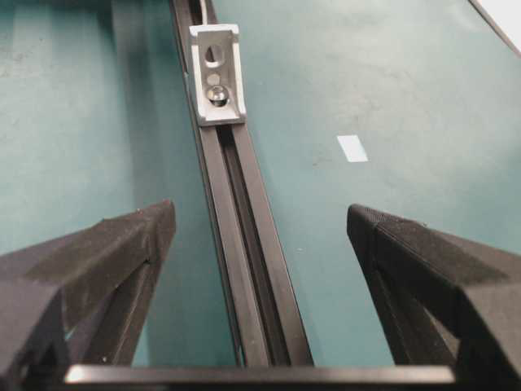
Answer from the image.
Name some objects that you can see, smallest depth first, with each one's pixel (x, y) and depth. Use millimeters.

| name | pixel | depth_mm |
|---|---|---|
| black aluminum extrusion rail | [267, 327] | 153 |
| metal screw | [217, 94] | 208 |
| silver metal corner bracket | [216, 75] | 212 |

